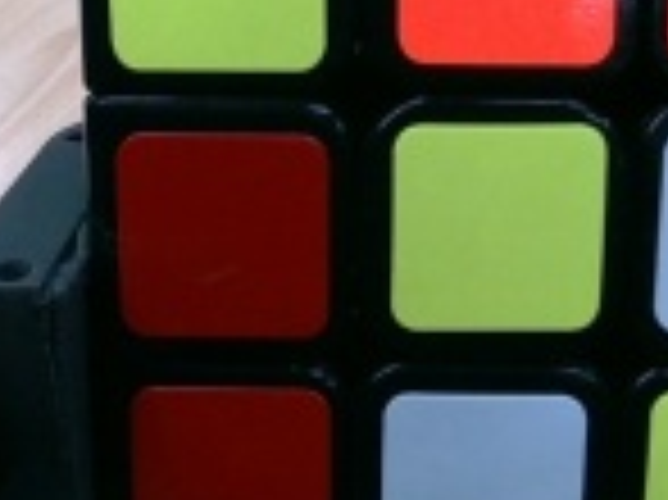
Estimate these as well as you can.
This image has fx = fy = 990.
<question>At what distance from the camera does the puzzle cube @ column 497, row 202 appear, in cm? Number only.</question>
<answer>7.8</answer>
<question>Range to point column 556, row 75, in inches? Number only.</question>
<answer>3.0</answer>
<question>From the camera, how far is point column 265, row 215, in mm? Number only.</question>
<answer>79</answer>
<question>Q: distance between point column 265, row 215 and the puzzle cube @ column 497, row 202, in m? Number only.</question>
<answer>0.018</answer>
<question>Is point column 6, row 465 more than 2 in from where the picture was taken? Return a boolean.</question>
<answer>True</answer>
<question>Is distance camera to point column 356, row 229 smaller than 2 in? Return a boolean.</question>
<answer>False</answer>
